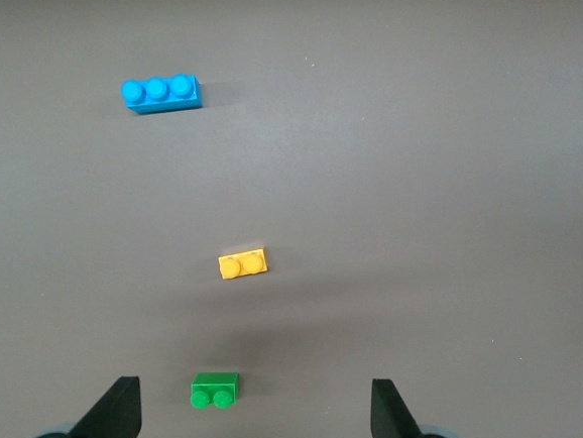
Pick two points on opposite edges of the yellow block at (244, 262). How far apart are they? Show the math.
Real size ≈ 6.1 cm
Edge pixels: (219, 268), (264, 259)
Apparent size = √((264 − 219)² + (268 − 259)²) = 46 px
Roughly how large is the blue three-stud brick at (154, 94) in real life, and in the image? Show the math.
Real size ≈ 9.7 cm
Edge pixels: (124, 98), (200, 89)
Apparent size = √((200 − 124)² + (98 − 89)²) = 77 px
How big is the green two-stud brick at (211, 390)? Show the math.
Real size ≈ 6.6 cm
Edge pixels: (191, 390), (237, 390)
Apparent size = 237 − 191 = 46 px
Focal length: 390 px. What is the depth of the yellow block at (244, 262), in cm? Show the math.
Depth = focal length × real size / apparent size = 390 × 6.1 / 46 = 51.7 cm
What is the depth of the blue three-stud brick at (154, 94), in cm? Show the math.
Depth = focal length × real size / apparent size = 390 × 9.7 / 77 = 49.1 cm
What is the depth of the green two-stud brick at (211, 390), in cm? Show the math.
Depth = focal length × real size / apparent size = 390 × 6.6 / 46 = 56.0 cm
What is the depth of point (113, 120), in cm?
54.9
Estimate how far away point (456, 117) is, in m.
0.551
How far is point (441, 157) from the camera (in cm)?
55.7
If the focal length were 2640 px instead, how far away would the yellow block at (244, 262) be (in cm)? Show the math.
Depth = focal length × real size / apparent size = 2640 × 6.1 / 46 = 350.1 cm
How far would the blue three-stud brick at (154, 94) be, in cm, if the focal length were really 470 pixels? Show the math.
Depth = focal length × real size / apparent size = 470 × 9.7 / 77 = 59.2 cm
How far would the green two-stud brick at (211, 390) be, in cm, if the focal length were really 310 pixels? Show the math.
Depth = focal length × real size / apparent size = 310 × 6.6 / 46 = 44.5 cm
